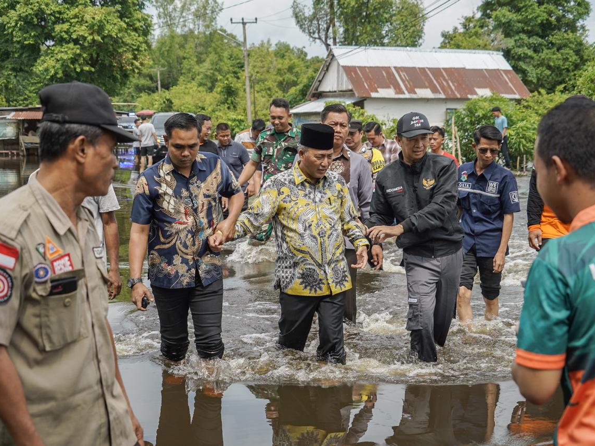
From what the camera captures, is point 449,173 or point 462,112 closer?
point 449,173

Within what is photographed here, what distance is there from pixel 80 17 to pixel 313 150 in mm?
34365

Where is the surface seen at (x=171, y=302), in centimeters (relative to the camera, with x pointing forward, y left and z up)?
(499, 98, -61)

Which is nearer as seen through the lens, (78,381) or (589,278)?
(589,278)

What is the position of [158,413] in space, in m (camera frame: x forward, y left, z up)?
(4.77, 1.03, -1.41)

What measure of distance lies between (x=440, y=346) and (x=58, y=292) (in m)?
4.51

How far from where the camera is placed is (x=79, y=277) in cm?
223

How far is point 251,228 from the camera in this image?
500 cm

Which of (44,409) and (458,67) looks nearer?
(44,409)

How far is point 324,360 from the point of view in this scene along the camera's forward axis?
5.35 m

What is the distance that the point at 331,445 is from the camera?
4214 mm

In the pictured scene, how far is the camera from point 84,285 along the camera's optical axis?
89.7 inches

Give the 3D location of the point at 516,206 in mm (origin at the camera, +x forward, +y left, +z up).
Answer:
(6404, -2186, 162)

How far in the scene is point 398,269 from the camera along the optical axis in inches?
392

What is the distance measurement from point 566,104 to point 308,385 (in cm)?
370

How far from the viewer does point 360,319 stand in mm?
7356

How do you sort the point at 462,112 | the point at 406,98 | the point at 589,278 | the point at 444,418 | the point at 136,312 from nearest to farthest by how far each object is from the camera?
the point at 589,278 → the point at 444,418 → the point at 136,312 → the point at 462,112 → the point at 406,98

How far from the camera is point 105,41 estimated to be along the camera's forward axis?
36.1 m

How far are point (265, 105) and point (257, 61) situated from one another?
31.4 ft

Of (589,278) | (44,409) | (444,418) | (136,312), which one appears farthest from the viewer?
(136,312)

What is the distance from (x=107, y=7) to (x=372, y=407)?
3740 centimetres

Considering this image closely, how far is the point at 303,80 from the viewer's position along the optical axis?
49874 mm

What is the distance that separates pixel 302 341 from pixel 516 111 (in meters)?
20.7
